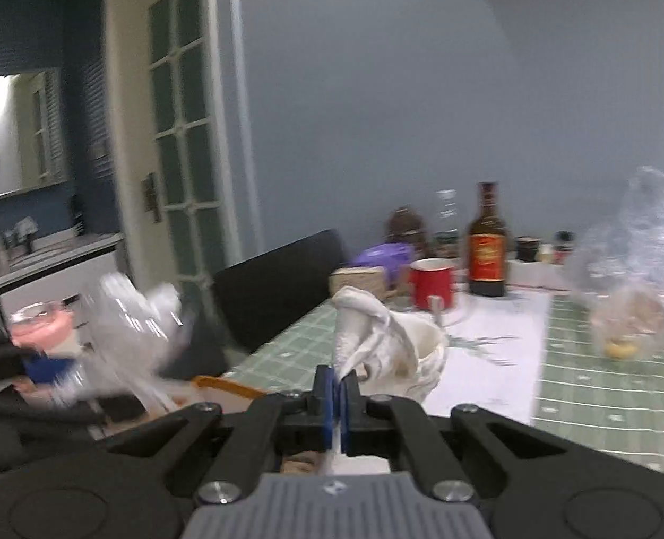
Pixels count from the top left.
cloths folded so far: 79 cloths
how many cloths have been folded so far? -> 79 cloths
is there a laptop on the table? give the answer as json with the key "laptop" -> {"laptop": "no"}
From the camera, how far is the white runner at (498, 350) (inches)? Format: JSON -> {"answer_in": 24.2}
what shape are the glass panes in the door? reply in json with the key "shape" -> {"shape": "rectangular"}
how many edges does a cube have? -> a cube has 12 edges.
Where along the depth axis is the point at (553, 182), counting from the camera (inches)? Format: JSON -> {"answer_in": 32.8}
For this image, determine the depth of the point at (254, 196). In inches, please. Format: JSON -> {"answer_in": 51.0}
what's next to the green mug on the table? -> the mug is actually red, and there's a purple plastic bag next to it.
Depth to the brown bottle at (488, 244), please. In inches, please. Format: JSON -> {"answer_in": 31.5}
